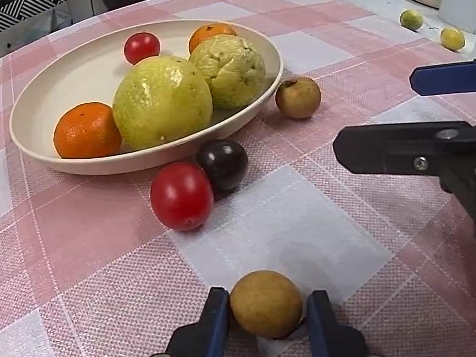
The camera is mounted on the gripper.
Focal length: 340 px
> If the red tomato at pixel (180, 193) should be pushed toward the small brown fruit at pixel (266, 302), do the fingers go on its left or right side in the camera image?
left
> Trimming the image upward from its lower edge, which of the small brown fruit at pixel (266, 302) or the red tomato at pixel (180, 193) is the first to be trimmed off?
the small brown fruit
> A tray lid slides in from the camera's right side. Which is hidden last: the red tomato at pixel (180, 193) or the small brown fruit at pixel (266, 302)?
the red tomato
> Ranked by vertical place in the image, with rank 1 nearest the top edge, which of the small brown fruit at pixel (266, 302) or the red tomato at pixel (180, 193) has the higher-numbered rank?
the small brown fruit
